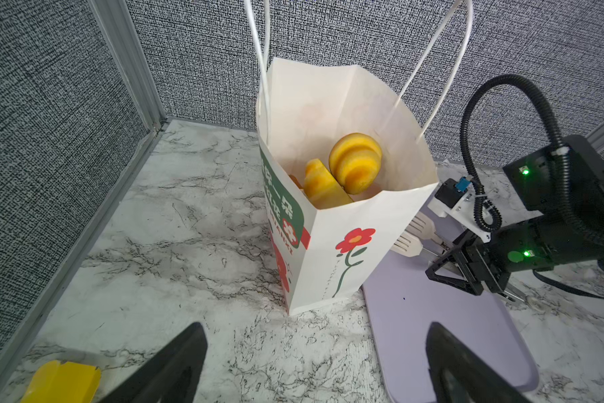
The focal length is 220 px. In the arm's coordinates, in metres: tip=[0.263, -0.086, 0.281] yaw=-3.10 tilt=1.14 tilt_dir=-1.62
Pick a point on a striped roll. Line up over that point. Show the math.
Striped roll: pixel (355, 167)
Spot straight below the gripper: (273, 374)
Gap right in the picture ≈ 0.059 m
Gap up in the picture ≈ 0.162 m
Picture right, in the arm's axes = (cos(yaw), sin(yaw)) = (cos(-3.10), sin(-3.10)) = (-0.999, -0.042)
Picture up, in the arm's axes = (-sin(yaw), cos(yaw)) = (0.042, -0.999)
Move = gap right × picture right + gap up × picture up = 0.059 × (-0.999, -0.042) + 0.162 × (0.042, -0.999) = (-0.052, -0.164) m
Goal = tip + move = (0.263, -0.086) + (-0.052, -0.164) = (0.211, -0.250) m
Length of the move = √((-0.052)² + (-0.164)²) = 0.172 m
Lined up before the move (within 0.02 m)? 0.172 ≥ 0.02, so no
